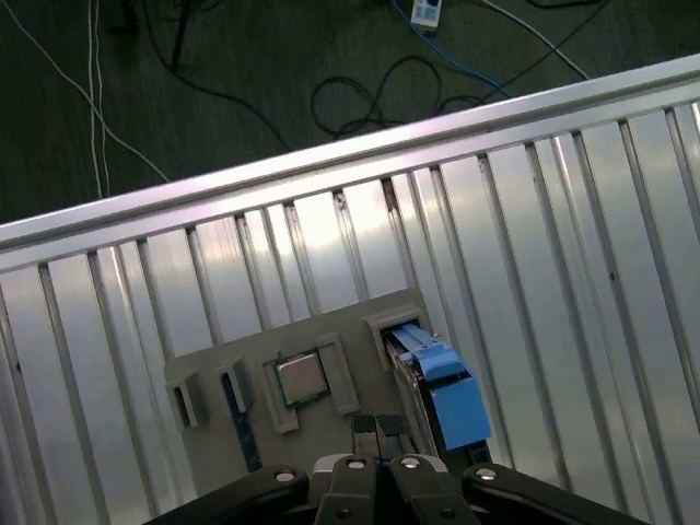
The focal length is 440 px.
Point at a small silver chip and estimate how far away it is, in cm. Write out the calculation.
Location: (302, 380)
Edge pixels: (280, 385), (323, 372)
Apparent span = √((323 − 280)² + (385 − 372)²) = 45 px
Actual span ≈ 3.3 cm
Distance from the camera = focal length × actual span ÷ apparent span = 440 × 3.3 ÷ 45 = 32.3 cm
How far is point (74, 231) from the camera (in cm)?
34.6
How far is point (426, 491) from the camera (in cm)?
10.1
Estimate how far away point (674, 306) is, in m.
0.350
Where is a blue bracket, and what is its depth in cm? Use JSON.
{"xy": [451, 382], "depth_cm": 18.5}
